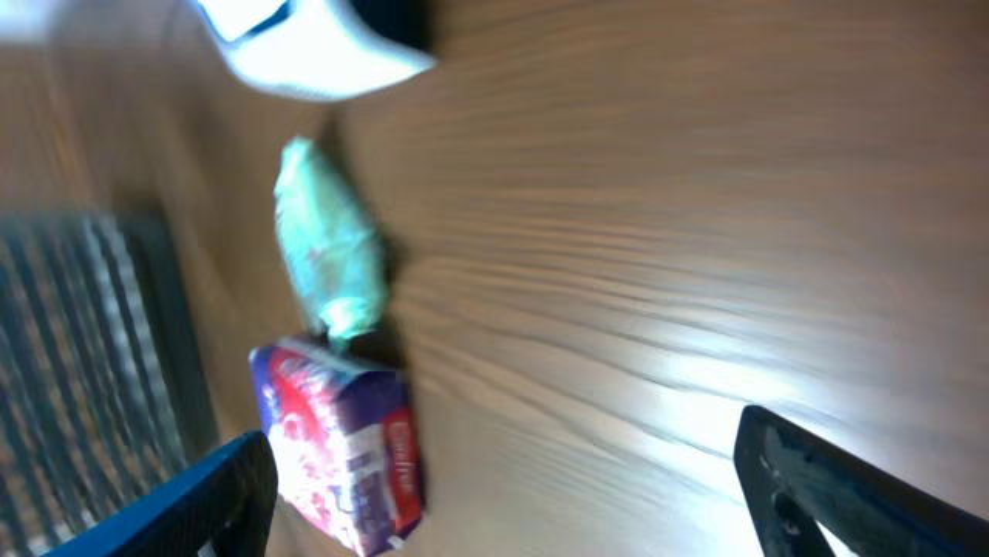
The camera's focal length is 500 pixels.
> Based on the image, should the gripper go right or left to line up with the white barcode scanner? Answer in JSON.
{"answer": "left"}
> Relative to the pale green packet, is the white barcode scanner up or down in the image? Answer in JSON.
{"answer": "up"}
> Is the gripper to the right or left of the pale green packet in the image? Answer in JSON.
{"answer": "right"}
